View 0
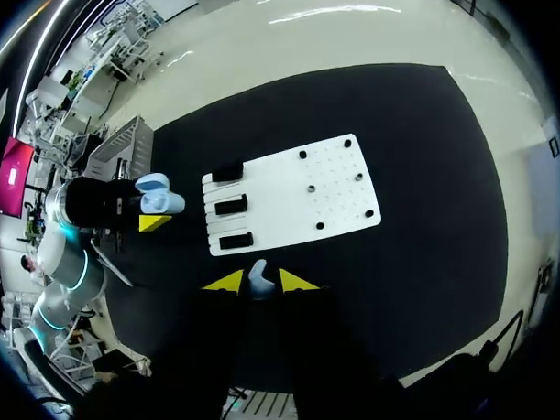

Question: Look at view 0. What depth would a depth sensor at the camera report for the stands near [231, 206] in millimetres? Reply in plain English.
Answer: Around 312 millimetres.

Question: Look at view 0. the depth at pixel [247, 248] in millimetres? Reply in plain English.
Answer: The depth is 319 millimetres.

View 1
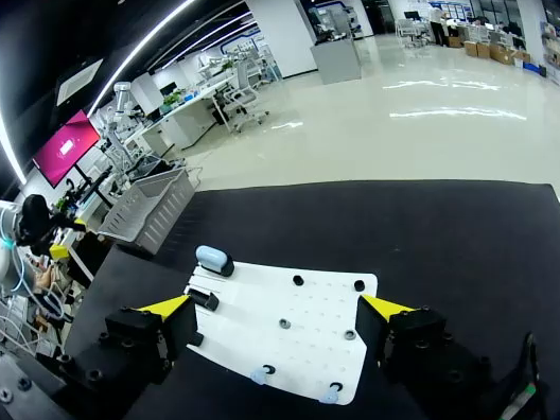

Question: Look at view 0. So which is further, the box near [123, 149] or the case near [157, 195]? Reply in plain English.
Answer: The box is the farther one.

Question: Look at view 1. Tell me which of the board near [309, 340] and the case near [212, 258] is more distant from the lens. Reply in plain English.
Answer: I'd go with the case.

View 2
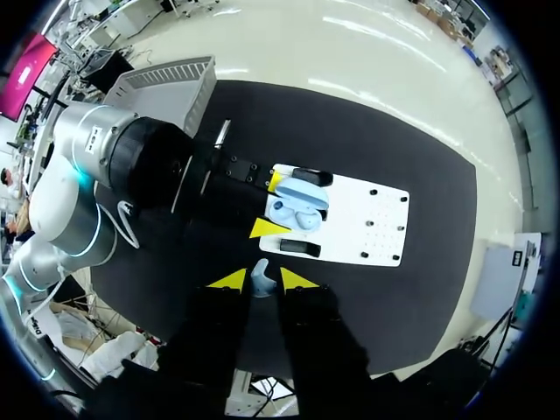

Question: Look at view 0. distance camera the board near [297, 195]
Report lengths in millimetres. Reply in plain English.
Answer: About 313 millimetres from the camera.

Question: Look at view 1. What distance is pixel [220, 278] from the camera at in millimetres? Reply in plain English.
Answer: Depth: 338 millimetres.

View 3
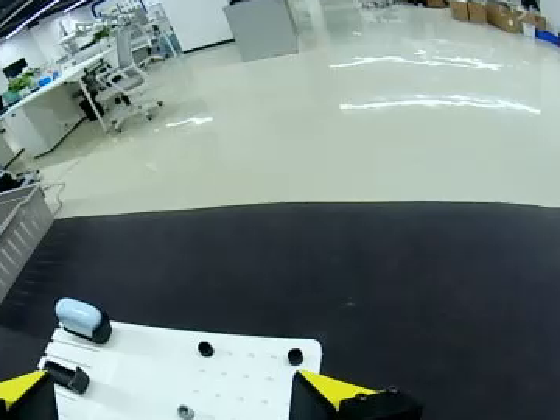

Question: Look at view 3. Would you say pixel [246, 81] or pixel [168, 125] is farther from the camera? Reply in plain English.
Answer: Pixel [246, 81] is the more distant one.

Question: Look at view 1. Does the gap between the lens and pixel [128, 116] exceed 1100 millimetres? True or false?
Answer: True

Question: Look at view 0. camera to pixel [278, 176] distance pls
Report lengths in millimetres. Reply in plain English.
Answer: I'd say 325 millimetres.

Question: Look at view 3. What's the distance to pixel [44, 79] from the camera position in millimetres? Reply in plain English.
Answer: 3079 millimetres from the camera.

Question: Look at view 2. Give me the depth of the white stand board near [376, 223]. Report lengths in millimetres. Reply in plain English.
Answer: 315 millimetres from the camera.

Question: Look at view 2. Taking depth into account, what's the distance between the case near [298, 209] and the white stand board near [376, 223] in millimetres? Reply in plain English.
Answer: About 243 millimetres, straight-line.

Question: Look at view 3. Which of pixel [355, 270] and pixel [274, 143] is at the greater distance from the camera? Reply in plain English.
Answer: Pixel [274, 143] sits farther back.

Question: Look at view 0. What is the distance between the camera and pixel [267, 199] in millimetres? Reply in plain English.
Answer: Its depth is about 323 millimetres.

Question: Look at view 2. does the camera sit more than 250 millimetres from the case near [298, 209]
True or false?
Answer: False

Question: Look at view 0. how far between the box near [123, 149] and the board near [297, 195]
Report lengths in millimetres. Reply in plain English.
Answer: approx 579 millimetres

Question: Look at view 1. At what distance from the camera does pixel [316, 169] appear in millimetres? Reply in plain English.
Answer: I'd say 1763 millimetres.

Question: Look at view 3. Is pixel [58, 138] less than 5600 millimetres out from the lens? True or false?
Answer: True

